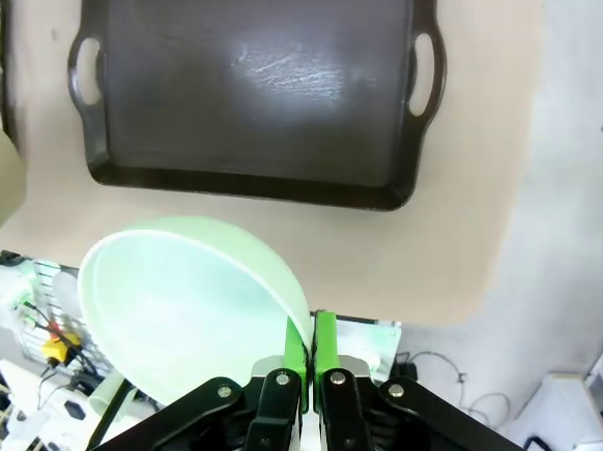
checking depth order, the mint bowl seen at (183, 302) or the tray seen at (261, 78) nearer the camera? The mint bowl
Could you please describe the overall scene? A black gripper with bright green fingertips grasps the rim of a pale mint bowl. Beyond it, a dark rectangular tray with two cut-out handles rests on a beige tabletop. A pale floor, cables and assorted equipment are visible around the table.
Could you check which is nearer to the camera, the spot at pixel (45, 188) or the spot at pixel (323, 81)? The spot at pixel (323, 81)
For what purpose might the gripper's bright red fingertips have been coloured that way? The fingertips are bright green, not red.
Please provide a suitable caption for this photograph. A robotic gripper holds a pale green bowl near a dark tray on a beige surface.
